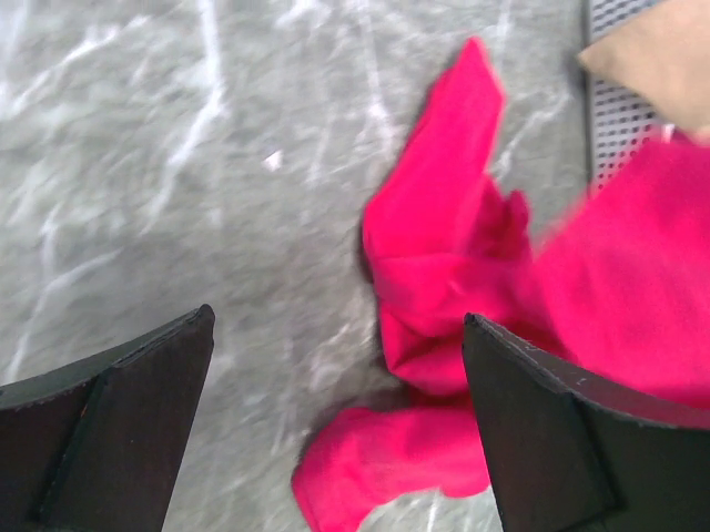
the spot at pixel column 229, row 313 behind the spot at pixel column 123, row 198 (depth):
3.3 centimeters
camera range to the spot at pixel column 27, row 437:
6.6 centimeters
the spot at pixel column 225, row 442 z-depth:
22.8 centimeters
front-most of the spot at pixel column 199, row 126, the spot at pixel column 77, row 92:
the spot at pixel column 77, row 92
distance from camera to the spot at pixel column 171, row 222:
20.7 centimeters
